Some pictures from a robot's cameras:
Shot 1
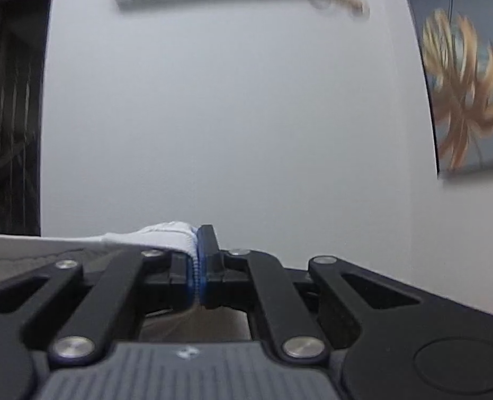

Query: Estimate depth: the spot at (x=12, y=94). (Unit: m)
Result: 1.63 m
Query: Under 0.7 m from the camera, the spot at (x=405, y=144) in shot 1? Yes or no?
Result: no
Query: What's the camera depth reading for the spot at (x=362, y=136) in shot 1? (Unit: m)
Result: 1.55 m
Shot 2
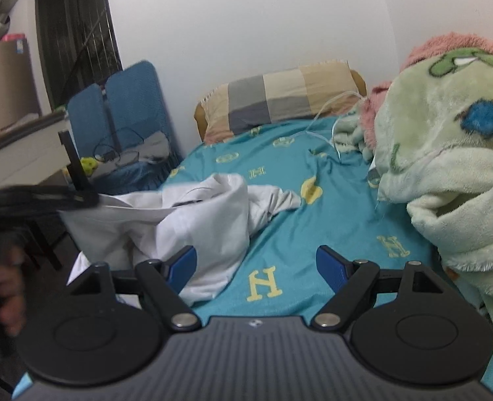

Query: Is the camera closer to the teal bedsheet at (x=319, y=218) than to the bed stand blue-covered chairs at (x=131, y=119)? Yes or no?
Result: yes
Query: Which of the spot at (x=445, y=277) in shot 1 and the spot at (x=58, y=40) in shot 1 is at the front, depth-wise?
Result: the spot at (x=445, y=277) in shot 1
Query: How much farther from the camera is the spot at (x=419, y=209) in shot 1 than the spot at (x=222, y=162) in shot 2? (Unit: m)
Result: 0.69 m
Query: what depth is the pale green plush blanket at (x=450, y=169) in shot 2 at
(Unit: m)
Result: 0.16 m
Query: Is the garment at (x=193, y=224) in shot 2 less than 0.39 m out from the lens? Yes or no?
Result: yes
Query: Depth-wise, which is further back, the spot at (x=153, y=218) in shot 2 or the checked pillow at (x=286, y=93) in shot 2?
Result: the checked pillow at (x=286, y=93) in shot 2
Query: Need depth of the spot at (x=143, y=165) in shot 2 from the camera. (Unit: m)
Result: 1.05 m
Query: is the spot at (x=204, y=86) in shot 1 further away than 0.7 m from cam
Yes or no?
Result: yes
